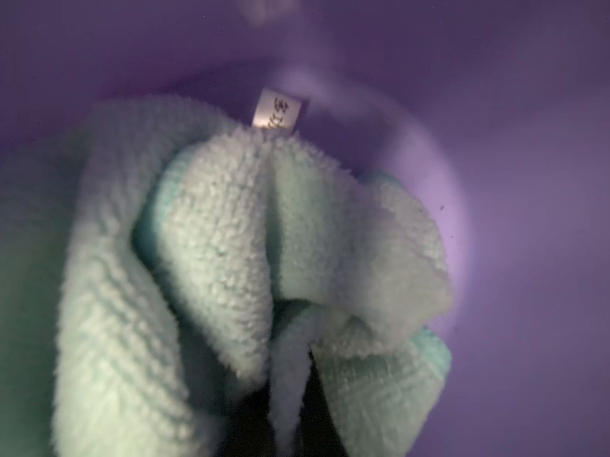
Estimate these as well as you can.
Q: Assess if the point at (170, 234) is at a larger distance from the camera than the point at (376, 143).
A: Nope
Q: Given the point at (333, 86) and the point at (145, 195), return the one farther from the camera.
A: The farther one is the point at (333, 86).
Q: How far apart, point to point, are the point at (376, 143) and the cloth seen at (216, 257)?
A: 78 mm
